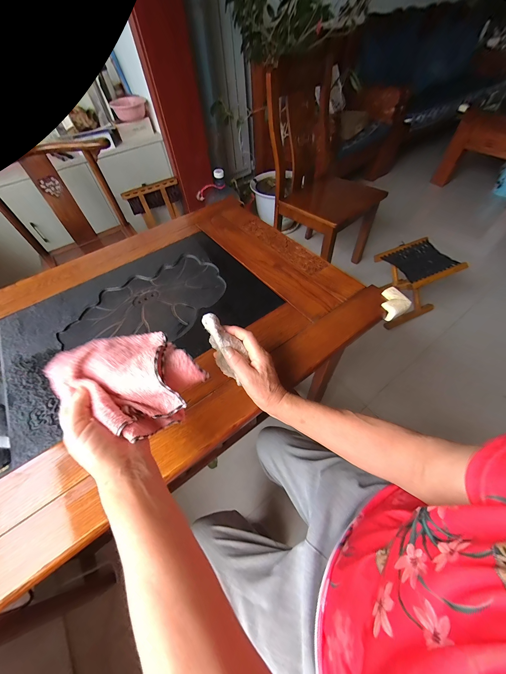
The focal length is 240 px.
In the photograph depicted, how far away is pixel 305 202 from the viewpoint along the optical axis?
1397mm

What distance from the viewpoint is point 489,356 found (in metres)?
1.35

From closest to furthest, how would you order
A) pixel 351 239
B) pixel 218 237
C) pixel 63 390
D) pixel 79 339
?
pixel 63 390
pixel 79 339
pixel 218 237
pixel 351 239

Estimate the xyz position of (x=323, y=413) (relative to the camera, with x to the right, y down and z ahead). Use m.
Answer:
(0.097, 0.106, 0.334)

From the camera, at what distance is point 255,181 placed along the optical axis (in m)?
1.81

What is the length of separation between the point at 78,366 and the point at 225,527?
432 mm

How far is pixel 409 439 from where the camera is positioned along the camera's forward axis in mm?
297

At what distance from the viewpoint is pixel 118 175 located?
129.9 centimetres

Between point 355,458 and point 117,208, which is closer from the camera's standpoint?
point 355,458

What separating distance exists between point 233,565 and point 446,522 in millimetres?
382

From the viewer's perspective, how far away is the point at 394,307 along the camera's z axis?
480 mm

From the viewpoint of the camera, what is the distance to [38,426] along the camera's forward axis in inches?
15.52

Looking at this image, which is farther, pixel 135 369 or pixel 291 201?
pixel 291 201

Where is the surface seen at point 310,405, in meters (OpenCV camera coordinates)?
(0.081, 0.097, 0.343)

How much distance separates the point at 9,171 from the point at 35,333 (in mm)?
1074

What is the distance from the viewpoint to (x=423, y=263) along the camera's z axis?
115.1cm

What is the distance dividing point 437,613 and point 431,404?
1517mm

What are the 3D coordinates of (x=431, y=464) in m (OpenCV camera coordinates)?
(0.200, 0.143, 0.271)

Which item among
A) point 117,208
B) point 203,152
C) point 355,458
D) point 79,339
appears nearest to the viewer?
point 355,458

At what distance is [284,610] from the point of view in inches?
14.50

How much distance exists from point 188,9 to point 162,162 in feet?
1.99

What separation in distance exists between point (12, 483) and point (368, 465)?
50.2 centimetres
